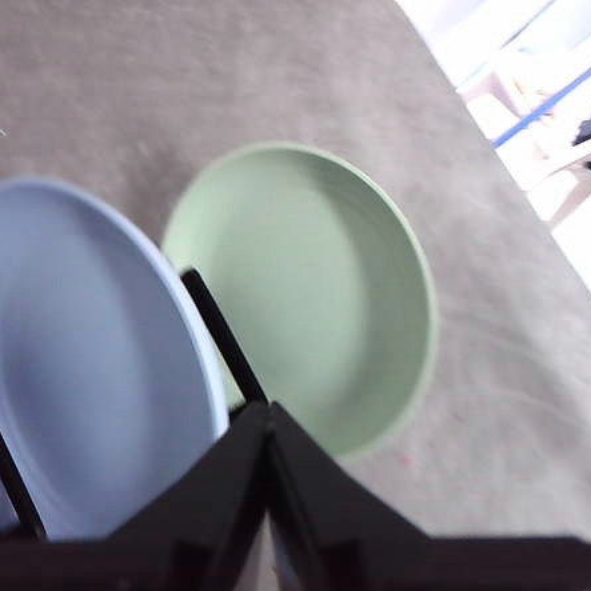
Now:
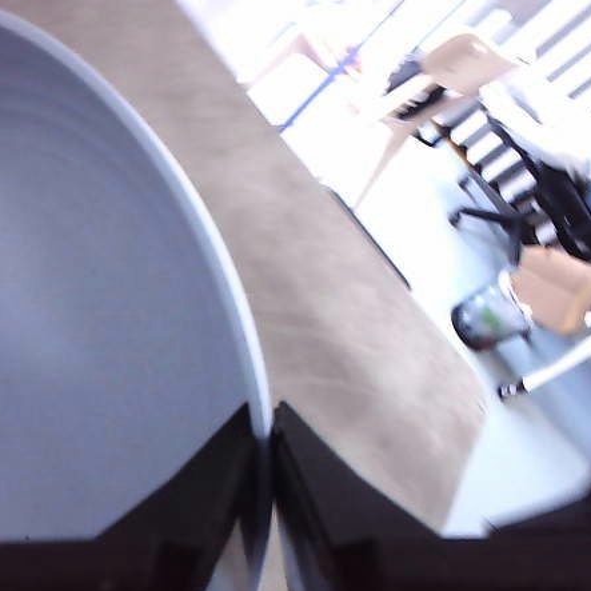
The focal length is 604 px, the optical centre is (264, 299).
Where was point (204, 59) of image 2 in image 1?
[435, 78]
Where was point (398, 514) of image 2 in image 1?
on the gripper
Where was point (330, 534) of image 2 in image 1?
on the gripper
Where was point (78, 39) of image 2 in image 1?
[331, 48]
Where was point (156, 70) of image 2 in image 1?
[393, 82]
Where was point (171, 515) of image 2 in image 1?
on the gripper
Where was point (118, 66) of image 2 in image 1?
[362, 75]
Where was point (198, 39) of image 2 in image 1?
[429, 59]
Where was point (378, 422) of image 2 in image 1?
[587, 457]
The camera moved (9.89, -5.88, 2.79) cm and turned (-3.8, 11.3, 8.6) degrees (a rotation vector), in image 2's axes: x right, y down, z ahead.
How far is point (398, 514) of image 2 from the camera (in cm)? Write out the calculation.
In image 1: it moves with the camera, so can't triangulate
Depth by eye: about 8.5 cm
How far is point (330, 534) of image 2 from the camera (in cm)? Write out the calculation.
In image 1: it moves with the camera, so can't triangulate
Depth by eye: about 7.8 cm
